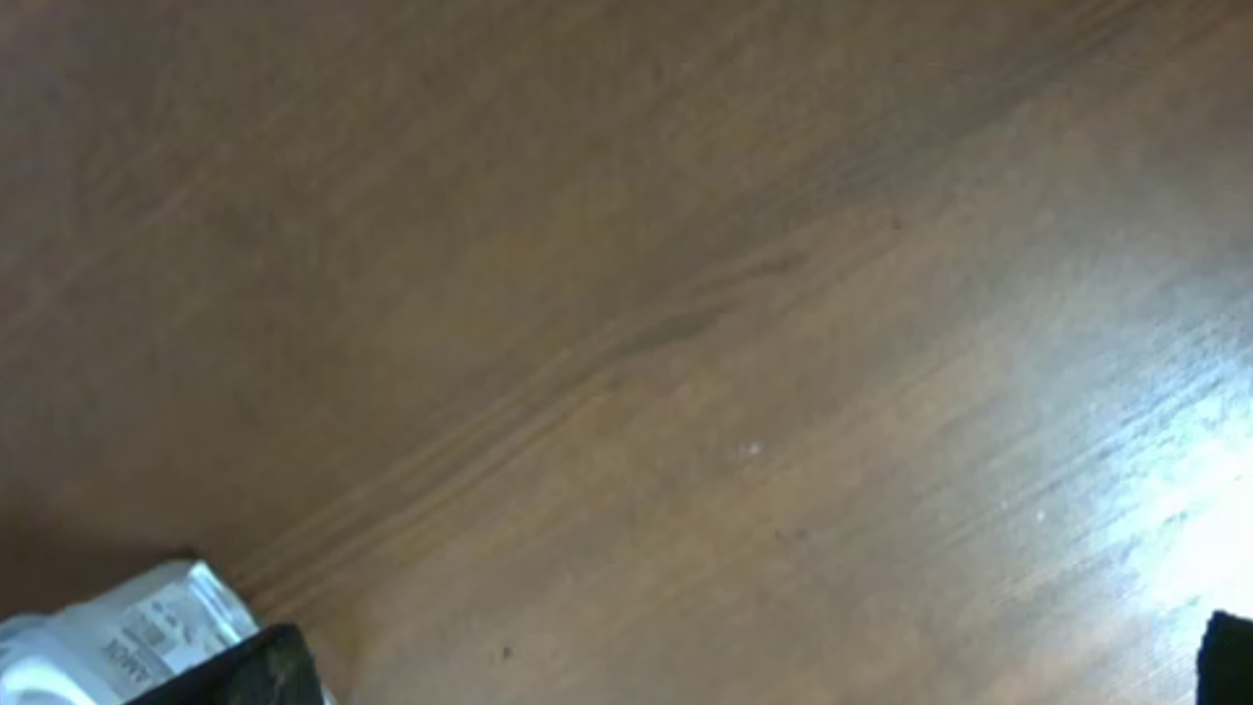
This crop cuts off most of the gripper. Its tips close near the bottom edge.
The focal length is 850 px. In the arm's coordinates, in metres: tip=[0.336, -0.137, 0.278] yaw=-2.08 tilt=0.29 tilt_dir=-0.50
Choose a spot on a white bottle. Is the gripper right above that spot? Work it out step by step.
White bottle: pixel (50, 669)
Where the gripper would land: (731, 349)
Gap right in the image ~ -0.244 m
Gap up in the image ~ -0.105 m
Image right, in the arm's axes = (cos(yaw), sin(yaw)) = (cos(-2.08), sin(-2.08)) = (-0.487, -0.873)
Image up, in the arm's axes = (-sin(yaw), cos(yaw)) = (0.873, -0.487)
Move = gap right * image right + gap up * image up = -0.244 * (-0.487, -0.873) + (-0.105) * (0.873, -0.487) = (0.027, 0.264) m
Goal = tip + move = (0.336, -0.137) + (0.027, 0.264) = (0.363, 0.127) m
Distance to move = sqrt(0.027**2 + 0.264**2) = 0.265 m
Lined up (within 0.02 m)? 0.265 >= 0.02, so no
